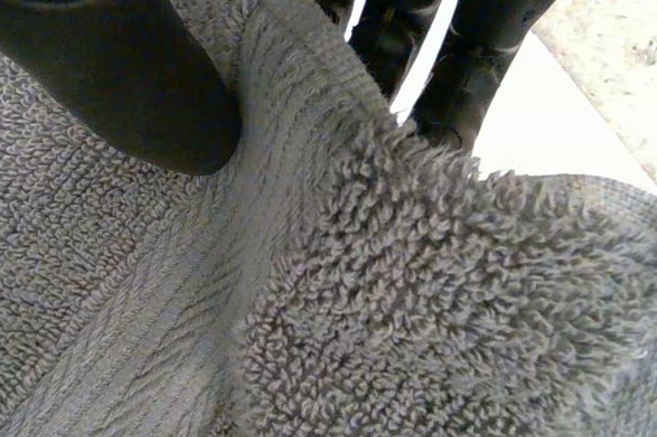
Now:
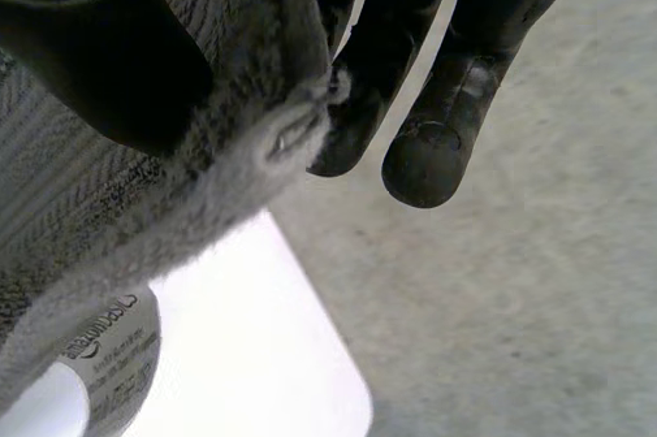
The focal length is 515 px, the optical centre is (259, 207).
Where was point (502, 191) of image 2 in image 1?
out of view
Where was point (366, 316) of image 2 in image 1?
out of view
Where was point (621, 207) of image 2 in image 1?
out of view
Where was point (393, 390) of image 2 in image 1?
out of view
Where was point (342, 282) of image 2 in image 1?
out of view
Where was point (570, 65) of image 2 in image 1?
out of view
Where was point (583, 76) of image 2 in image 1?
out of view
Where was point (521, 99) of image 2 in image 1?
out of view
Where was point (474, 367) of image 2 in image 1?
out of view
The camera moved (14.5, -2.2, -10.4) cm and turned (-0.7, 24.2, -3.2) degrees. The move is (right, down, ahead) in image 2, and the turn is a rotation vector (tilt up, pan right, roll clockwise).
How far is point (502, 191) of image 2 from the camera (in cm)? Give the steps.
Match in image 1: out of view, so can't triangulate
Estimated depth: about 62.3 cm
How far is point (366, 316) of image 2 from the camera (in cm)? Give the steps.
Match in image 1: out of view, so can't triangulate
Estimated depth: about 73.5 cm
